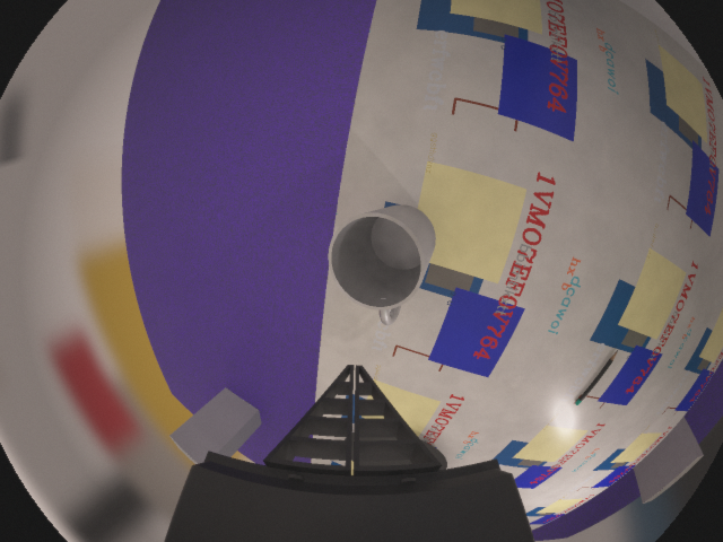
[request] Work out whether the mug located at (382, 258) or pixel (228, 364) is the more distant one. Tell me briefly.
[reply] Pixel (228, 364).
[request] quick check: the pencil located at (597, 379) or pixel (303, 328) closer to cam? Tell me briefly.
[reply] Pretty sure it's the pencil located at (597, 379).
[request] Which one is less deep in the scene, pixel (246, 188) or pixel (504, 323)? Tell me briefly.
[reply] Pixel (504, 323) is closest.
[request] From the camera, how far is pixel (641, 235) in millimetres? Tell me briefly.
[reply] Roughly 170 mm from the viewpoint.
